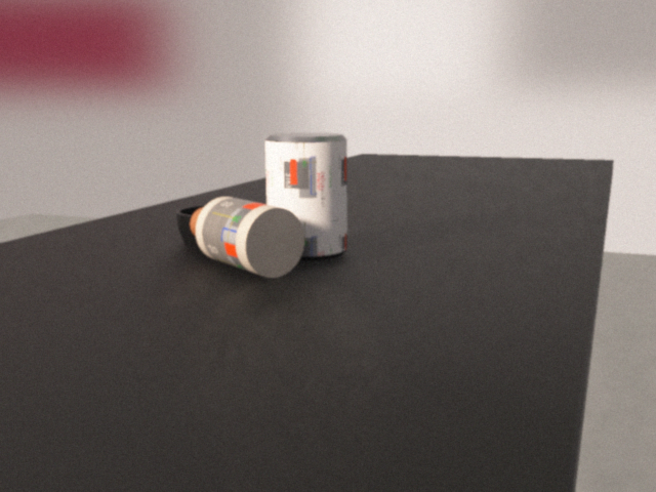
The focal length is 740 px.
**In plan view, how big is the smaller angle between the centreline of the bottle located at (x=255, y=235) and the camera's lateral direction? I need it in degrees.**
~52 degrees

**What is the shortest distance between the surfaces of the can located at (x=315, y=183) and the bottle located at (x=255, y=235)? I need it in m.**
~0.009 m

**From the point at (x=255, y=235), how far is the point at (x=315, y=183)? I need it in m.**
~0.089 m

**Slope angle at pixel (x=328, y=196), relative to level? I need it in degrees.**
~90 degrees

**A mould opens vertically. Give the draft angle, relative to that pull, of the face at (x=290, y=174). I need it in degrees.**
~0 degrees

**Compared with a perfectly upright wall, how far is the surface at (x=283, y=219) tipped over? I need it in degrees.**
~0 degrees

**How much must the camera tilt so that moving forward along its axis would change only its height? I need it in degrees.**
~78 degrees

